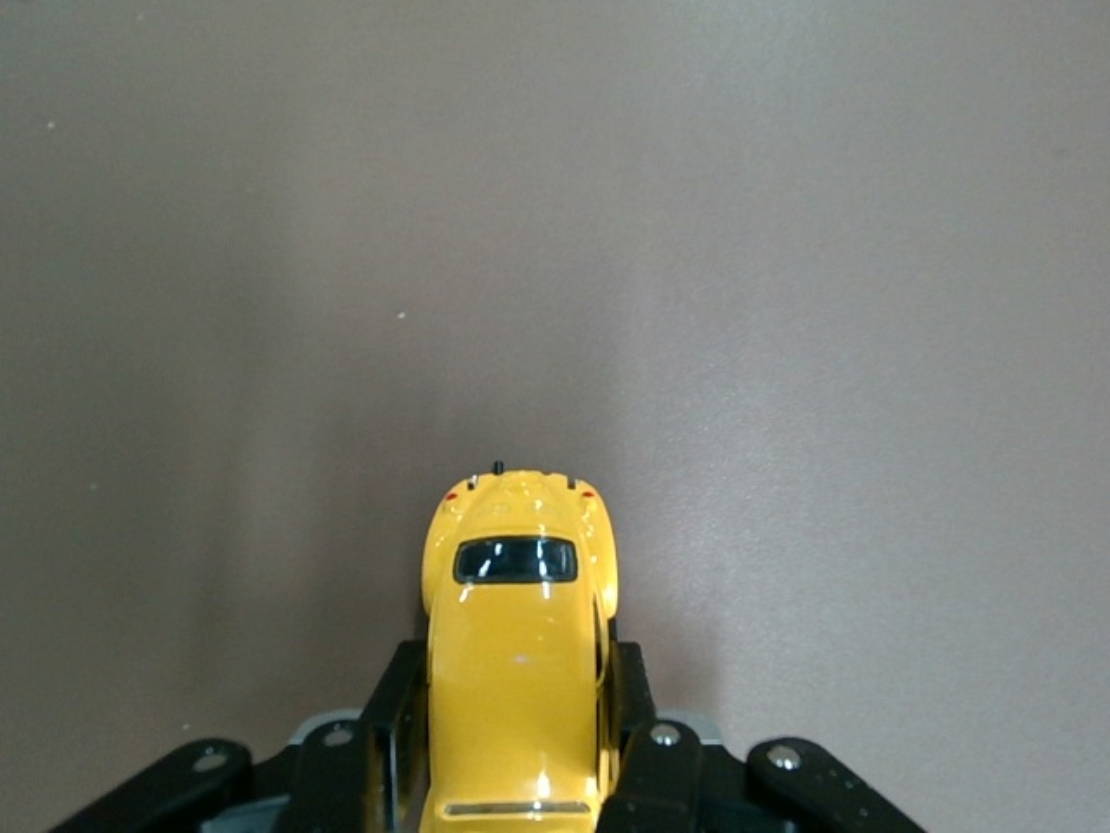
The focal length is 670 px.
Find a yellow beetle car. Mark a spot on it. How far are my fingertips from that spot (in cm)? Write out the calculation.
Where the fingertips would meet: at (518, 678), depth ≈ 16.4 cm
Yellow beetle car: at (517, 573), depth ≈ 13.6 cm
Ahead = object depth - fingertip depth = 13.6 - 16.4 = -2.8 cm
Right of the fingertips ≈ 0.2 cm
Down from the fingertips ≈ -3.2 cm
Straight-line distance = √(ahead² + right² + down²) = √((-2.8)² + 0.2² + (-3.2)²) = 4.3 cm
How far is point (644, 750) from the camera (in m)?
0.111
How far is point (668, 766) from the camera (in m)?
0.107
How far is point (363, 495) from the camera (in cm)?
17.5
